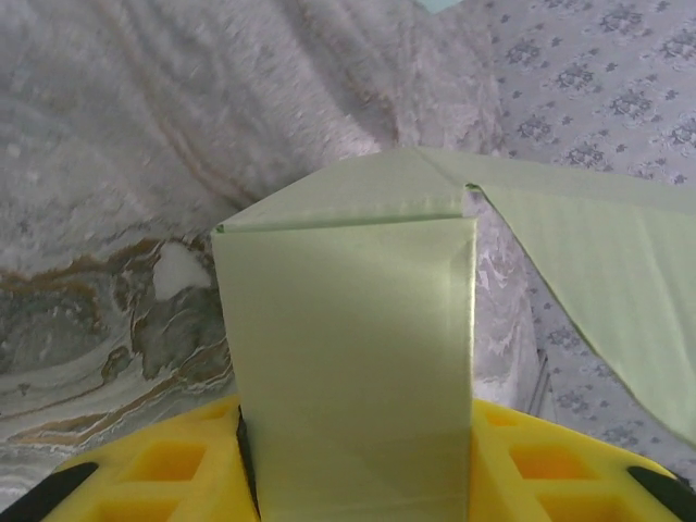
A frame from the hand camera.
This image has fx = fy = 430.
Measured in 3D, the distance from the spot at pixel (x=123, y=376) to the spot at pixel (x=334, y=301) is 0.088 metres.
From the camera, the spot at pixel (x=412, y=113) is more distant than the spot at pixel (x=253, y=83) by 0.146 metres.
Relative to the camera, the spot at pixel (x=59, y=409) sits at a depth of 0.106 metres.
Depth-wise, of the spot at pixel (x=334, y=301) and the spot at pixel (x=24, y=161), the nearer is the spot at pixel (x=334, y=301).
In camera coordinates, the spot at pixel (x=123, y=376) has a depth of 0.121 metres.
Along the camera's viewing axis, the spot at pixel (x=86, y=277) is 0.115 metres out.
